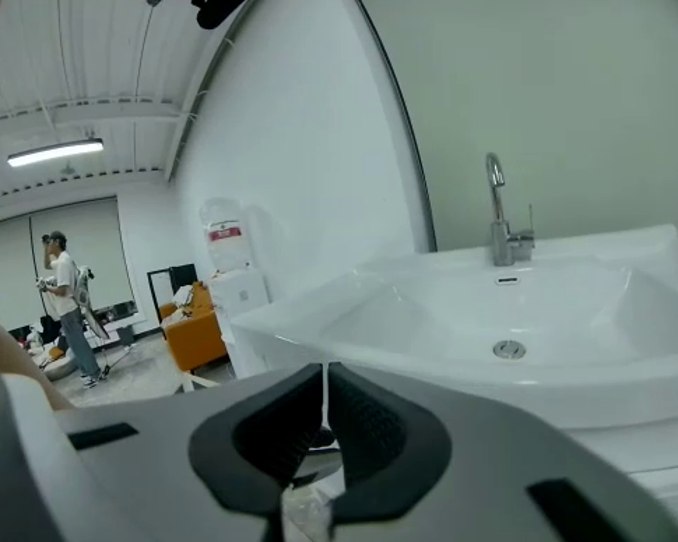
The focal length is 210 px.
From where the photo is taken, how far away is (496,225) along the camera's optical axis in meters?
0.431

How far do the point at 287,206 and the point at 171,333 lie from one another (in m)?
1.357

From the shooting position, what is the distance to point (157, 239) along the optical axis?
2.960 metres

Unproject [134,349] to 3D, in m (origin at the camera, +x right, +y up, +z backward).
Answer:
(-3.082, -1.257, -2.312)

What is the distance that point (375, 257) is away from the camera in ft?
2.465

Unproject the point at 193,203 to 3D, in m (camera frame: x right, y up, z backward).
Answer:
(-1.880, 0.876, -2.305)

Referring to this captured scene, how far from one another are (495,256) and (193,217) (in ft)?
10.177

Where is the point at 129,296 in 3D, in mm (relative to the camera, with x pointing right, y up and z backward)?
(-3644, -498, -2705)

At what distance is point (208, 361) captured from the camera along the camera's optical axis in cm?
150.8

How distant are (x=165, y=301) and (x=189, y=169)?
1.967 m

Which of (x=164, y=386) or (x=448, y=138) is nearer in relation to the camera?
(x=448, y=138)

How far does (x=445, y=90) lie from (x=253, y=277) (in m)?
1.315

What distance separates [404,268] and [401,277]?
0.028 metres

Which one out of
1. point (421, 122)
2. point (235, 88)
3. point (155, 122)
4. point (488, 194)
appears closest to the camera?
point (488, 194)

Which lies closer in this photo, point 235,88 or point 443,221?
point 443,221

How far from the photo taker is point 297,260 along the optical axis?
3.488 ft

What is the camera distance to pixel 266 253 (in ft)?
4.126

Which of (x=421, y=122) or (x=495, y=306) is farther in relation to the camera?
(x=421, y=122)

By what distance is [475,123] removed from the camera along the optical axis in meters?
0.533

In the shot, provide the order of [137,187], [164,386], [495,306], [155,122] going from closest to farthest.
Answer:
1. [495,306]
2. [164,386]
3. [155,122]
4. [137,187]

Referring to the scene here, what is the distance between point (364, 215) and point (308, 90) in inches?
25.12

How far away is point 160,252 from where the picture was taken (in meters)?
3.002

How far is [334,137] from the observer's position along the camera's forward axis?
2.394 ft
